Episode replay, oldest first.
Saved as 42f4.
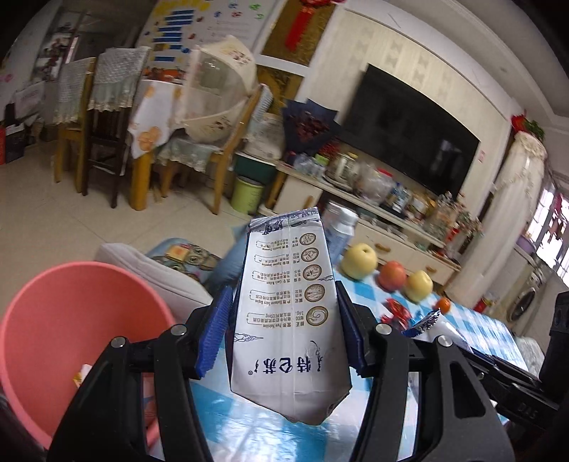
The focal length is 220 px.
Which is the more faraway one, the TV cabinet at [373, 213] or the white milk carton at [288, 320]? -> The TV cabinet.
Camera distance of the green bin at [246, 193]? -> About 153 centimetres.
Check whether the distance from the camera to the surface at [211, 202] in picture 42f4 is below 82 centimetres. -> No.
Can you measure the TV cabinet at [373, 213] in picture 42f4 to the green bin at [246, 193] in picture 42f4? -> About 90 centimetres.
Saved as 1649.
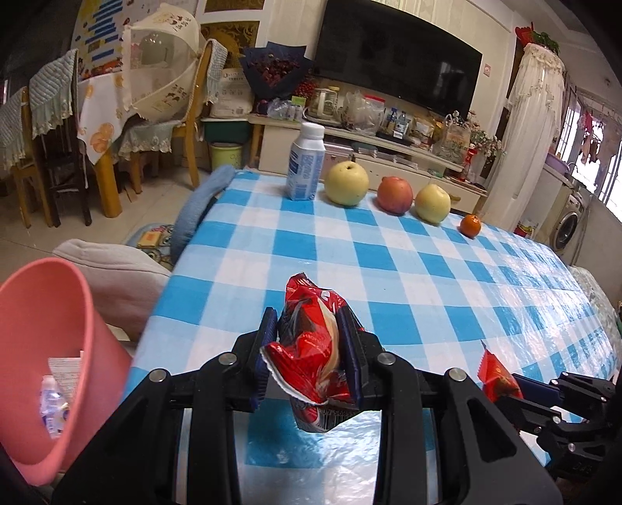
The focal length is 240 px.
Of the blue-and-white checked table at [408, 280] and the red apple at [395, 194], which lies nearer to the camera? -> The blue-and-white checked table.
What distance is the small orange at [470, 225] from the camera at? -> About 43 centimetres.
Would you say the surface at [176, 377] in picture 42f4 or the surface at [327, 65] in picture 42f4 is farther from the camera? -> The surface at [327, 65] in picture 42f4.
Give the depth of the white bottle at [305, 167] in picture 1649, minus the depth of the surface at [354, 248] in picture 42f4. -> -9 centimetres.
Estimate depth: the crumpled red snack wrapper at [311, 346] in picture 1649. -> About 8 centimetres.
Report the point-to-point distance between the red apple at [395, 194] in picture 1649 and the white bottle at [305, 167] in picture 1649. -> About 18 centimetres.
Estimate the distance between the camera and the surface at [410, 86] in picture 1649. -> About 123 centimetres.
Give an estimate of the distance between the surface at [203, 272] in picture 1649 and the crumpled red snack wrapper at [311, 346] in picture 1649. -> About 20 centimetres.
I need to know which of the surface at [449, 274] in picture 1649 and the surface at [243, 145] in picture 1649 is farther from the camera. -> The surface at [243, 145] in picture 1649.
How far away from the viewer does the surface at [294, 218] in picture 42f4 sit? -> About 16 centimetres.
